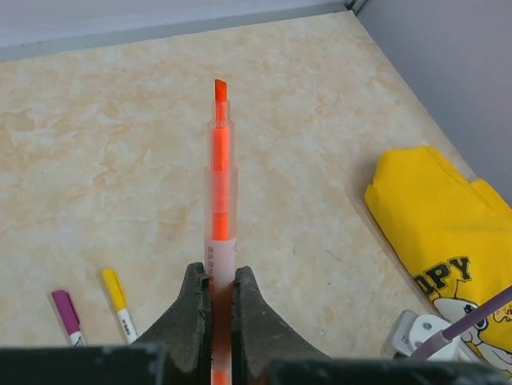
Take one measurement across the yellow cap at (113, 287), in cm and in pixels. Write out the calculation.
Actual span: about 4.1 cm
Endpoints: (106, 269), (122, 308)
Apparent span = sqrt((122 - 106)^2 + (308 - 269)^2) = 42 px
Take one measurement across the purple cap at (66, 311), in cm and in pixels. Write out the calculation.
Actual span: about 4.0 cm
Endpoints: (58, 290), (75, 331)
Apparent span = sqrt((75 - 58)^2 + (331 - 290)^2) = 44 px
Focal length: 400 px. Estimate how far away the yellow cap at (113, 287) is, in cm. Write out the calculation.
Depth = focal length * actual span / apparent span = 400 * 4.1 / 42 = 39.0 cm
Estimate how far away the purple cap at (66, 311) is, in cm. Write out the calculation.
Depth = focal length * actual span / apparent span = 400 * 4.0 / 44 = 36.4 cm
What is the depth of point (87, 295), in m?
0.379
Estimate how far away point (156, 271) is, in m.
0.413
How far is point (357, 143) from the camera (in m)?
0.609
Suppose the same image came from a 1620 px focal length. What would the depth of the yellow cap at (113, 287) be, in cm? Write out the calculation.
Depth = focal length * actual span / apparent span = 1620 * 4.1 / 42 = 158.1 cm
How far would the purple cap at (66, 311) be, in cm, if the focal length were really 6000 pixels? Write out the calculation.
Depth = focal length * actual span / apparent span = 6000 * 4.0 / 44 = 545.5 cm
